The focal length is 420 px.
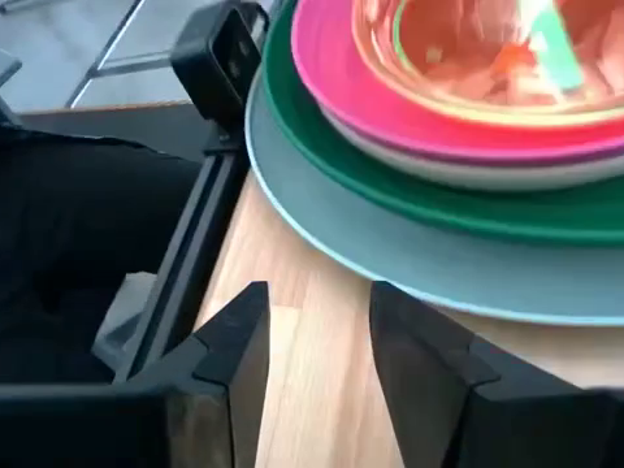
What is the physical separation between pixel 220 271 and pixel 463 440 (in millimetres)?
156

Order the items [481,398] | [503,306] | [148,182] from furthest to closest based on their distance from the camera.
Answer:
1. [148,182]
2. [503,306]
3. [481,398]

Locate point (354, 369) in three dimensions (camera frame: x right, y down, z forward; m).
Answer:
(0.016, 0.053, 0.166)

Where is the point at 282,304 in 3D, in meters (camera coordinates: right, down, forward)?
(-0.014, 0.032, 0.191)

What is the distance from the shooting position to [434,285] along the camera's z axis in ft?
0.512

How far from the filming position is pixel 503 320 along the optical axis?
0.155 m

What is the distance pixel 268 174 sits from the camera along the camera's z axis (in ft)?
0.670

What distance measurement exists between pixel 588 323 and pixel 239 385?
118 mm

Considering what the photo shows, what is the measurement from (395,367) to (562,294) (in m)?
0.079

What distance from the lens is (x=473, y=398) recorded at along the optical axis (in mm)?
64

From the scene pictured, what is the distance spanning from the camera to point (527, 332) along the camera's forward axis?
0.500ft

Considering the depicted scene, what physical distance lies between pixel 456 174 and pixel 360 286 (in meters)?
0.062

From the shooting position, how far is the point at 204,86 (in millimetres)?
216

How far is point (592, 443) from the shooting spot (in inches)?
1.73

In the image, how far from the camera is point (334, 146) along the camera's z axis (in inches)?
7.24

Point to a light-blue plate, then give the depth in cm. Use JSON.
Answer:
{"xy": [412, 265], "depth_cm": 16.3}

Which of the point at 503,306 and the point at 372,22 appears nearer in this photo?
the point at 503,306

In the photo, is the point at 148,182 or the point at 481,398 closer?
the point at 481,398
